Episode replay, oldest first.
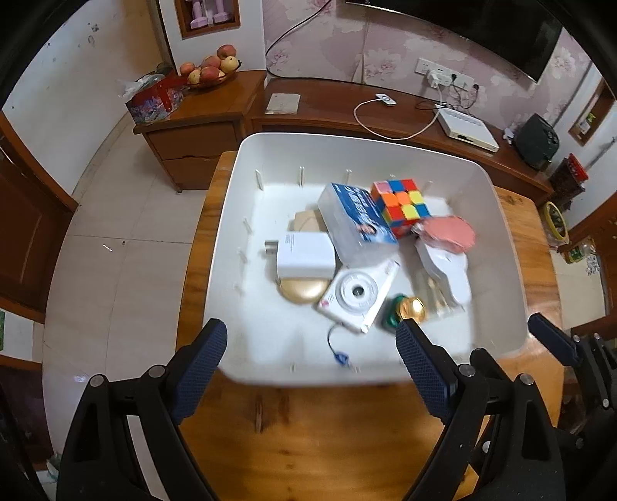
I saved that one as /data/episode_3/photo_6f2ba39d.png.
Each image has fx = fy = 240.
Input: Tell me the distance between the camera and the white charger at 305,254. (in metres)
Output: 0.218
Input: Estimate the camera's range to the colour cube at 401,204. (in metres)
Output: 0.235
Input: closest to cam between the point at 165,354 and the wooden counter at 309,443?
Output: wooden counter at 309,443
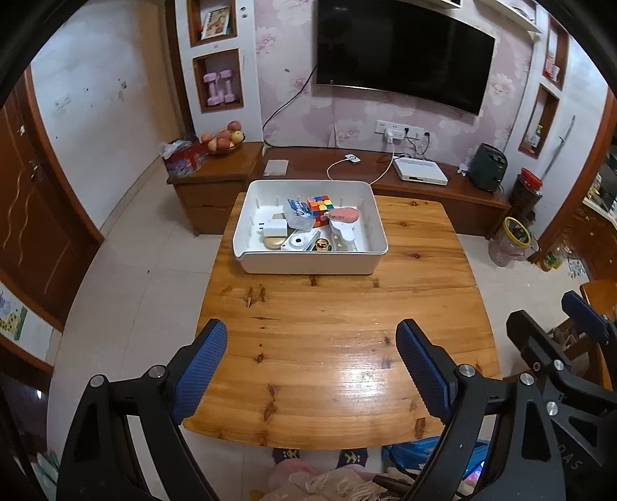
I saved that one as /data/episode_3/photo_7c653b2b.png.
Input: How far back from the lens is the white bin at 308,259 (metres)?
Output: 0.448
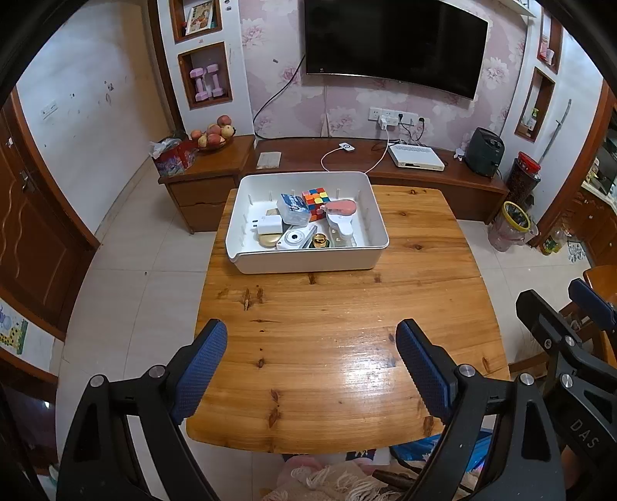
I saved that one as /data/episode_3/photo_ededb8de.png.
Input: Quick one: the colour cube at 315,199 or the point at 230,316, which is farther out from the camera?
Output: colour cube at 315,199
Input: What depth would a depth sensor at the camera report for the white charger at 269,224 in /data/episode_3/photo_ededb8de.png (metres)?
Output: 0.495
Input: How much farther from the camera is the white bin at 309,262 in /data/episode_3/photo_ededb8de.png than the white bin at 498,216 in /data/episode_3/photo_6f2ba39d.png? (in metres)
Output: 0.228
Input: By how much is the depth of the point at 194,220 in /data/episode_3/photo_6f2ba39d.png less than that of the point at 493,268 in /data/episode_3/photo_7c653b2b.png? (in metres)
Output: 0.281
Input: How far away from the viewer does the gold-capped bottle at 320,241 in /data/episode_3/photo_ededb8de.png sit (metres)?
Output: 0.469
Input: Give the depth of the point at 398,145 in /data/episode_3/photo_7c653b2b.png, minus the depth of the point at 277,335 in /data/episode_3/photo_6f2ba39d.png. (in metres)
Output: 1.134
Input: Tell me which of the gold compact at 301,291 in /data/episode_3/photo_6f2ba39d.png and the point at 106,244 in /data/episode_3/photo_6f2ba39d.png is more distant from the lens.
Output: point at 106,244 in /data/episode_3/photo_6f2ba39d.png
